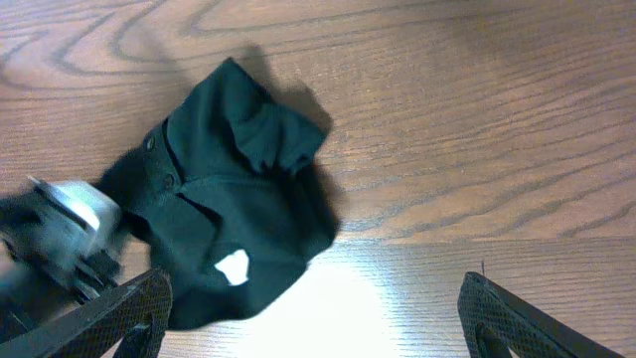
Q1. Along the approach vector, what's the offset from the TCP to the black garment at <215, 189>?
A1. roughly 19.0 cm

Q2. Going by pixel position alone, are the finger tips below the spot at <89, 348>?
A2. no

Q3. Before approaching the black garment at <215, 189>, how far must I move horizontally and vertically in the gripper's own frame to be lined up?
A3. left 9.2 cm and down 6.1 cm

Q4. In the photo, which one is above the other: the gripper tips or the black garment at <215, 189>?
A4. the black garment at <215, 189>

